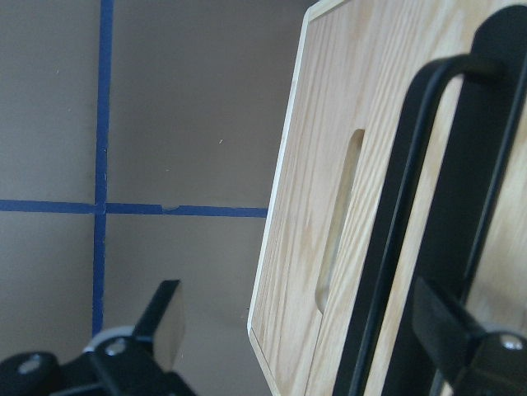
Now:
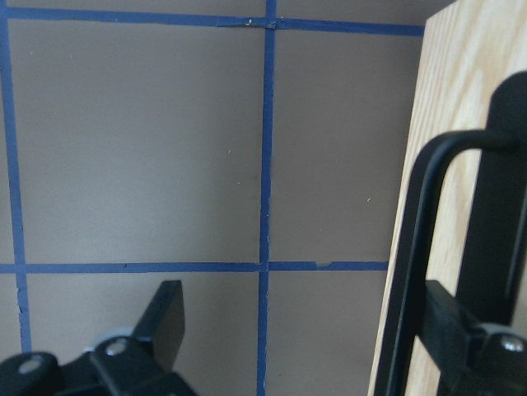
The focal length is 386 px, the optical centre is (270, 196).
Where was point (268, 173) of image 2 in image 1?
[106, 102]
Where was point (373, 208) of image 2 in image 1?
[225, 151]
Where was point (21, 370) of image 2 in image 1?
on the gripper
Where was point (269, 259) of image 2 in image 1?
[107, 200]
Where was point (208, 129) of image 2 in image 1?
[30, 42]
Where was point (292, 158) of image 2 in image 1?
[135, 87]
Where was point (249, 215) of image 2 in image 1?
[82, 149]
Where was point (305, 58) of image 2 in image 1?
out of view
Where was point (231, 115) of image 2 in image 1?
[60, 28]
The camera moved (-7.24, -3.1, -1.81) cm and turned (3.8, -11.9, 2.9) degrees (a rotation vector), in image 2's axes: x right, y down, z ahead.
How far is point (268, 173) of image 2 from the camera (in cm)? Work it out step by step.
In image 1: (106, 102)
Lens distortion: small
Without the rotation = (106, 102) rotated by (-3.8, 11.9, -2.9) degrees = (192, 140)
Parallax in x = 192 − 268 = -76 px
Pixels from centre = 192 − 270 = -78 px
Depth = (focal length × move right − pixels from centre × move ahead) / parallax = (386 × (-7.24) − (-78) × (-1.81)) / (-76) = (-2794.64 − 141.18) / (-76) = -2935.82 / (-76) = 38.6 cm
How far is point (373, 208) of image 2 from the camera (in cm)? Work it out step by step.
In image 1: (225, 151)
Lens distortion: small
Without the rotation = (225, 151) rotated by (-3.8, 11.9, -2.9) degrees = (304, 177)
Parallax in x = 304 − 373 = -69 px
Pixels from centre = 304 − 270 = 34 px
Depth = (focal length × move right − pixels from centre × move ahead) / parallax = (386 × (-7.24) − 34 × (-1.81)) / (-69) = (-2794.64 − (-61.54)) / (-69) = -2733.1 / (-69) = 39.6 cm
